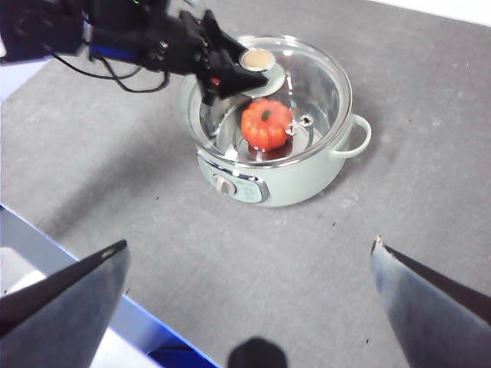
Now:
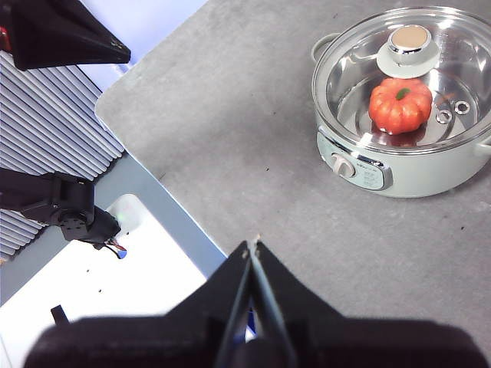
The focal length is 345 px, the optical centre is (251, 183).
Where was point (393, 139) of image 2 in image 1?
[267, 155]
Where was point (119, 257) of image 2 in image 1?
out of view
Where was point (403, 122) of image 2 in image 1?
[271, 139]
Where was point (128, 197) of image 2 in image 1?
[4, 251]
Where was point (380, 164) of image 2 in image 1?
[255, 179]
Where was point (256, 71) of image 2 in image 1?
[135, 103]
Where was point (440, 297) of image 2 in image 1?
[325, 288]
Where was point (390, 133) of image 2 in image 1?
[263, 150]
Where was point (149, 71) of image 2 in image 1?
[15, 112]
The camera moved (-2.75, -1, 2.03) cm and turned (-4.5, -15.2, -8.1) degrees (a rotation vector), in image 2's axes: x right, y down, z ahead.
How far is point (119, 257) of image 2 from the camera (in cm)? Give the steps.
Same point in image 1: out of view, so can't triangulate
Depth ≈ 59.6 cm
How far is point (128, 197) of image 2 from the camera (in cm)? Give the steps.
Same point in image 1: (4, 251)
Lens distortion: small
Without the rotation = (4, 251) rotated by (4.5, 15.2, 8.1) degrees = (120, 192)
Disparity in x = 120 - 128 = -8 px, too small to triangulate
Depth ≈ 65.5 cm
